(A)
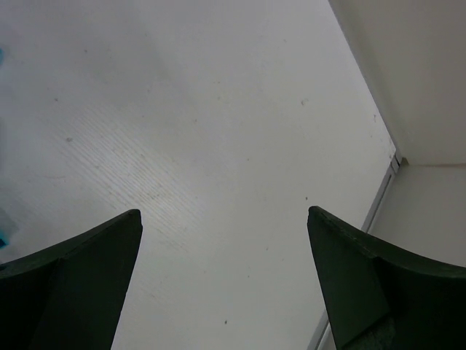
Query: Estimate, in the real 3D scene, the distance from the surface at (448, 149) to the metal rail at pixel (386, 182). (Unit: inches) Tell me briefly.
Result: approx 5.5 in
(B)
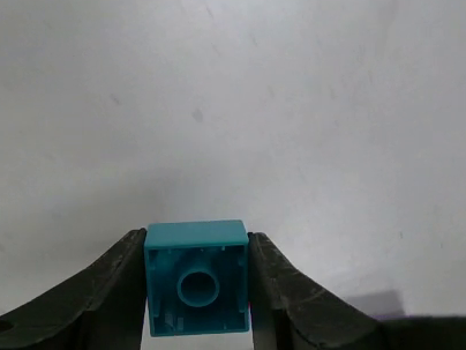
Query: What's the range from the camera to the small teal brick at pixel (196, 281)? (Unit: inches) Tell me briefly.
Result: About 5.4 in from the camera.
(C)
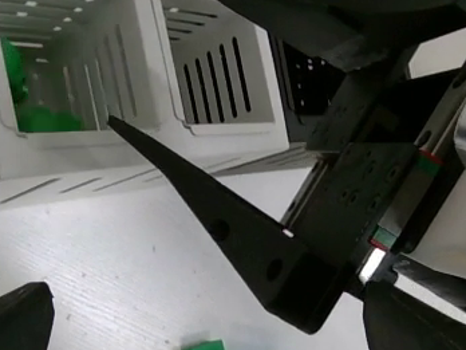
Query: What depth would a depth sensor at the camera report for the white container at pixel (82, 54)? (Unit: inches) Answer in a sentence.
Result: The camera is 12.5 in from the white container at pixel (82, 54).
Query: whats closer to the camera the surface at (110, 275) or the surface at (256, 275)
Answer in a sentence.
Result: The surface at (256, 275) is in front.
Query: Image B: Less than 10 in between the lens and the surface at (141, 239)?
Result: yes
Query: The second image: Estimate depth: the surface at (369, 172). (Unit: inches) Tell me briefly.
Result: Close to 8.3 in.
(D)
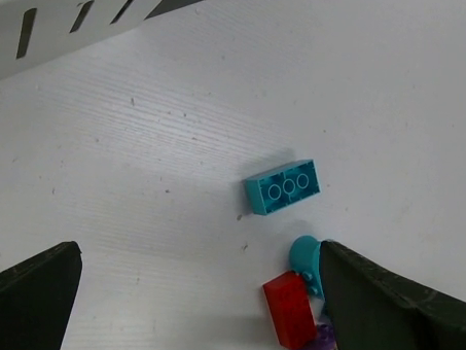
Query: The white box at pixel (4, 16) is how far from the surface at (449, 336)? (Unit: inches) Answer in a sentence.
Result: It comes to 7.3 in.
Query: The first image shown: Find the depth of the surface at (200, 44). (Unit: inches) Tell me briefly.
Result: Looks like 13.0 in.
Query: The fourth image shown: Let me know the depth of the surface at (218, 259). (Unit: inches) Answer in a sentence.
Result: It's roughly 13.4 in from the lens.
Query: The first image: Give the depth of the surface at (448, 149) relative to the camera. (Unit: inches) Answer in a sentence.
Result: I'd say 23.9 in.
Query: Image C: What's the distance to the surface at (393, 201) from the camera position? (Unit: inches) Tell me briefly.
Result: Close to 5.8 in.
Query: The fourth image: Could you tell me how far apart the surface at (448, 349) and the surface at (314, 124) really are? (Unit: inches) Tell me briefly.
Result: ~13.4 in
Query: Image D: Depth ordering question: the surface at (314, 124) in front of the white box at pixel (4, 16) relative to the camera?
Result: no
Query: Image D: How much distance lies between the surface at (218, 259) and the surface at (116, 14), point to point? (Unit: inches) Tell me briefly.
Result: Straight line: 7.9 in.
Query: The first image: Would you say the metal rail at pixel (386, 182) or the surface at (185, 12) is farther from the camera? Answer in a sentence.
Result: The metal rail at pixel (386, 182) is more distant.
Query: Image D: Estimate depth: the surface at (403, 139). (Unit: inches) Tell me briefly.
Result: Looks like 18.3 in.
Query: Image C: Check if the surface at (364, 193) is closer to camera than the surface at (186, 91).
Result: yes
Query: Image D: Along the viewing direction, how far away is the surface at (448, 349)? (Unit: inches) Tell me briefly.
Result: About 2.7 in.
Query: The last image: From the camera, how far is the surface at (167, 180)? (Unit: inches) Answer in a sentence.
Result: It's 12.5 in away.
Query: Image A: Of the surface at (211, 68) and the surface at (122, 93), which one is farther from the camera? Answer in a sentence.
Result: The surface at (211, 68) is further away.
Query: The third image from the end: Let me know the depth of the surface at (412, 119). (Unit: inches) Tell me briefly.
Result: Approximately 8.2 in.
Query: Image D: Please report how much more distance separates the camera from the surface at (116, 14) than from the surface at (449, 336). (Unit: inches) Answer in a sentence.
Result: I'd say 7.1 in.
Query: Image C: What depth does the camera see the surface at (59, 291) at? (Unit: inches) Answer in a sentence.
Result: The depth is 13.7 in.
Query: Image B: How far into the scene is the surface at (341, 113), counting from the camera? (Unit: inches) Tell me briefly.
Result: About 8.1 in from the camera.
